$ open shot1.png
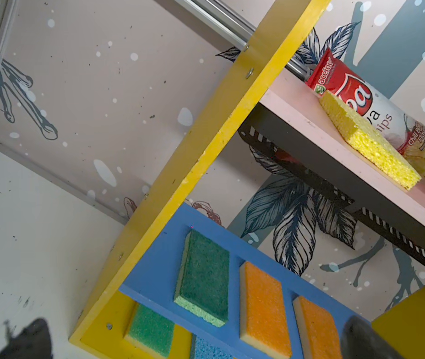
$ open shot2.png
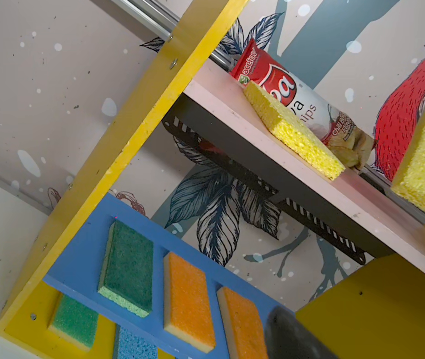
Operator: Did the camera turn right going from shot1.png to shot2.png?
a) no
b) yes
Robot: b
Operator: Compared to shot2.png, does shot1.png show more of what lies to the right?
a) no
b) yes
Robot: a
